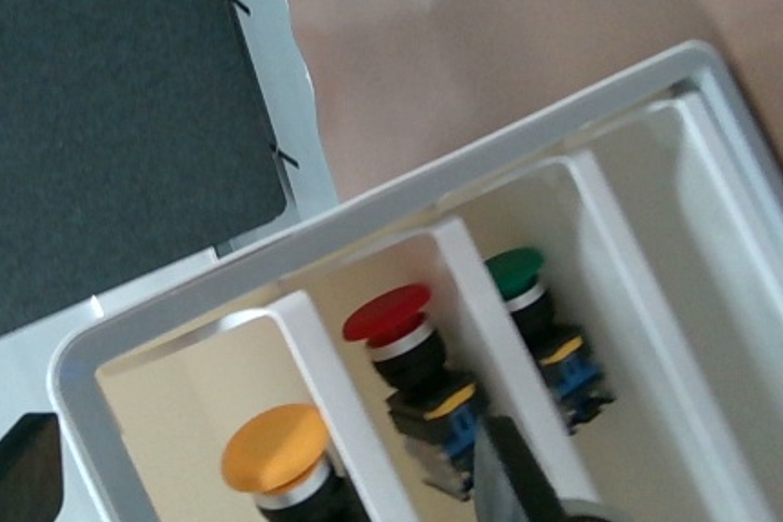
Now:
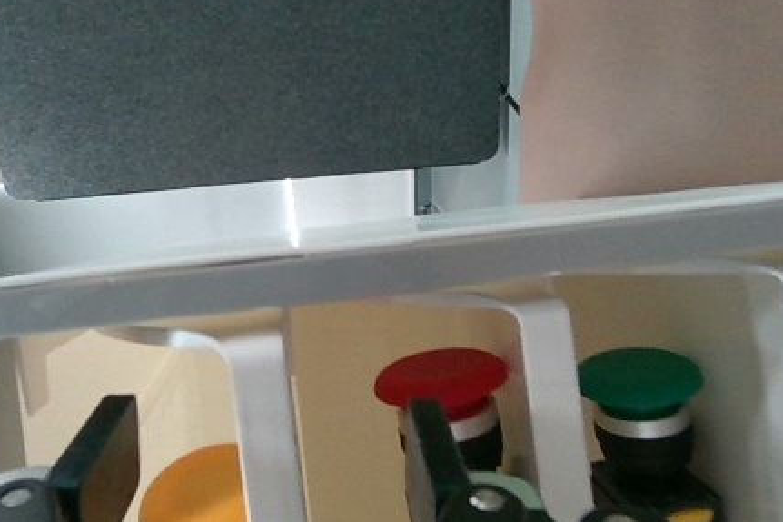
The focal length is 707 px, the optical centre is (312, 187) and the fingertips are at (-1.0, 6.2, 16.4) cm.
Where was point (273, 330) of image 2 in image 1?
[296, 288]
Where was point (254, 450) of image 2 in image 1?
[316, 372]
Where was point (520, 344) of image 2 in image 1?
[440, 257]
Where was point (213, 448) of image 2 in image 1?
[259, 416]
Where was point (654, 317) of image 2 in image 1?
[500, 228]
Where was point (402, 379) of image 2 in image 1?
[363, 324]
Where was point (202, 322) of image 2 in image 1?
[242, 306]
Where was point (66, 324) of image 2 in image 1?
[149, 341]
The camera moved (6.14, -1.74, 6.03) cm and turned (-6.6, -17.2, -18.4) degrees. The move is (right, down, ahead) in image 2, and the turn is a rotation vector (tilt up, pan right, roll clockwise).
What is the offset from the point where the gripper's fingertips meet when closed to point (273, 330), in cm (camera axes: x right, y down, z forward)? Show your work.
In image 1: (296, 288)
Lens distortion: small
With the camera's turn undone = (296, 288) rotated by (6.6, 17.2, 18.4) degrees = (490, 233)
Parallax in x = 490 − 273 = 217 px
Pixels from centre = 490 − 312 = 178 px
Depth = (focal length × move right − pixels from centre × move ahead) ÷ parallax = (707 × 6.14 − 178 × 6.03) ÷ 217 = (4340.98 − 1073.34) ÷ 217 = 3267.64 ÷ 217 = 15.1 cm
Right of the camera = (x − centre x) × depth ÷ focal length = (273 − 312) × 15.1 ÷ 707 = -0.8 cm
Down from the camera = (y − centre y) × depth ÷ focal length = (330 − 187) × 15.1 ÷ 707 = 3.1 cm
Offset = (right, down, depth) − fingertips = (-0.8, 3.1, 15.1) − (-1.0, 6.2, 16.4) = (0.2, -3.1, -1.3) cm
If I closed now, would that point be between the fingertips? no
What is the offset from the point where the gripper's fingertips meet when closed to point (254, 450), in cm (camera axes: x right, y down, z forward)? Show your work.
In image 1: (316, 372)
Lens distortion: small
With the camera's turn undone = (316, 372) rotated by (6.6, 17.2, 18.4) degrees = (481, 319)
Parallax in x = 481 − 254 = 227 px
Pixels from centre = 481 − 312 = 169 px
Depth = (focal length × move right − pixels from centre × move ahead) ÷ parallax = (707 × 6.14 − 169 × 6.03) ÷ 227 = (4340.98 − 1019.07) ÷ 227 = 3321.91 ÷ 227 = 14.6 cm
Right of the camera = (x − centre x) × depth ÷ focal length = (254 − 312) × 14.6 ÷ 707 = -1.2 cm
Down from the camera = (y − centre y) × depth ÷ focal length = (450 − 187) × 14.6 ÷ 707 = 5.4 cm
Offset = (right, down, depth) − fingertips = (-1.2, 5.4, 14.6) − (-1.0, 6.2, 16.4) = (-0.2, -0.8, -1.8) cm
If I closed now, would that point be between the fingertips? yes
